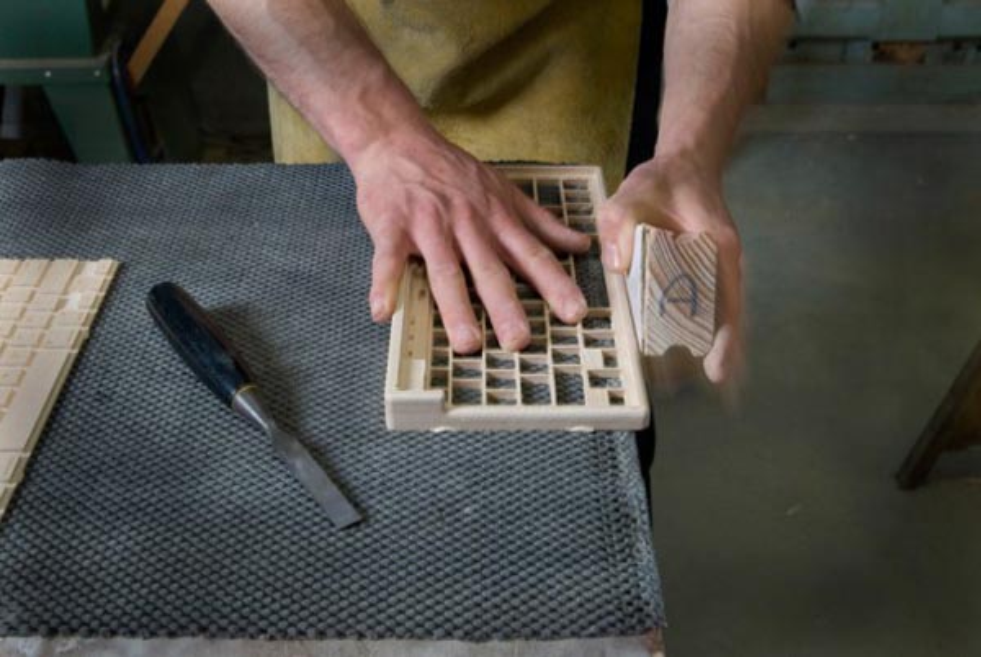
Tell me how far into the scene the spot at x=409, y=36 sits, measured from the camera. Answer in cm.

Roughly 131.6 cm

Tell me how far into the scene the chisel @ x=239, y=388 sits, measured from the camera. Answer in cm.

Roughly 97.7 cm

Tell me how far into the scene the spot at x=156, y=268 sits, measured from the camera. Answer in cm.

Roughly 110.0 cm

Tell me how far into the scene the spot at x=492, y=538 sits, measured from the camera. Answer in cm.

Roughly 90.8 cm

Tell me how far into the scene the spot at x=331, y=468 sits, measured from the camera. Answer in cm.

Roughly 94.9 cm

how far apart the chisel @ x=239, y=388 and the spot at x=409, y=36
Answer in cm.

Roughly 47.0 cm

